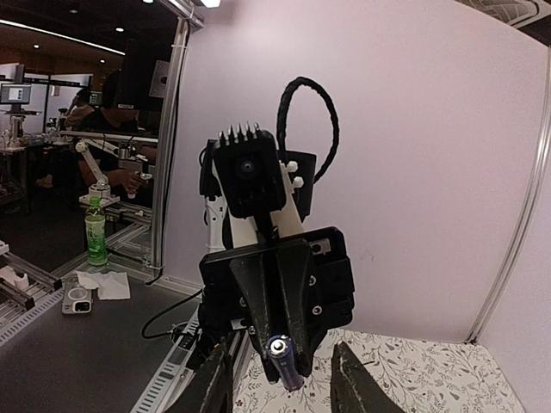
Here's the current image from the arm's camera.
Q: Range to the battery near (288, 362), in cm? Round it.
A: 11 cm
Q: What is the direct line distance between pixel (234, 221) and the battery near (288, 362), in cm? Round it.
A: 12 cm
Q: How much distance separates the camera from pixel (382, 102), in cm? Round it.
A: 65 cm
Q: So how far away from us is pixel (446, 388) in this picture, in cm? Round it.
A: 53 cm
